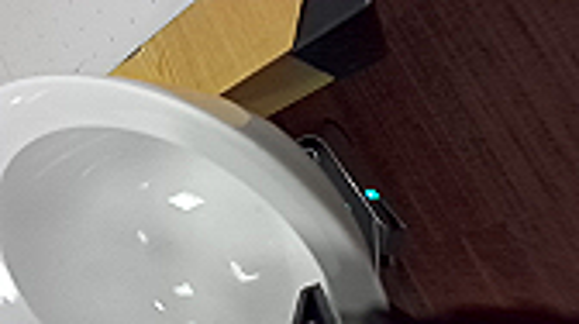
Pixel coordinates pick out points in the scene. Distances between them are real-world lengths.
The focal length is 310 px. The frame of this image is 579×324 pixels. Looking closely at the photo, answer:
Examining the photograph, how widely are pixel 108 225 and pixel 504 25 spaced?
96.1cm

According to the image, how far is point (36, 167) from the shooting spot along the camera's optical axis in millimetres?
145

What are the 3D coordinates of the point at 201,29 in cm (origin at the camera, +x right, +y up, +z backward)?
(-6.0, 9.1, -21.3)

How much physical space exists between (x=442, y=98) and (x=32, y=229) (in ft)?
3.017

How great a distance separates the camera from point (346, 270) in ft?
0.382

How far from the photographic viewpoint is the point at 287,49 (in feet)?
0.632

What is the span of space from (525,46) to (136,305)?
971 millimetres

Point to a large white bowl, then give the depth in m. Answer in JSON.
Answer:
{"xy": [146, 215], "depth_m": 0.167}

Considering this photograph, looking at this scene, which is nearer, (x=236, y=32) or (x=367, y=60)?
(x=236, y=32)

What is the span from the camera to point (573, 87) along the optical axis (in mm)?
750

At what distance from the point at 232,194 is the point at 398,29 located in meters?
0.878

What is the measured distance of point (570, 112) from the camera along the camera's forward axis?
2.494 ft

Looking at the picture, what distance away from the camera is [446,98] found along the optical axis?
0.856 meters

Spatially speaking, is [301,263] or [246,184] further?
[301,263]

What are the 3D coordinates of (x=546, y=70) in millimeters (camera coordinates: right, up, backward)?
(633, 225, -764)

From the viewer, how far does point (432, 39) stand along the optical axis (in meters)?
0.844

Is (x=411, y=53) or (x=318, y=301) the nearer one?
(x=318, y=301)

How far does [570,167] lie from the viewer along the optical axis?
2.557 feet
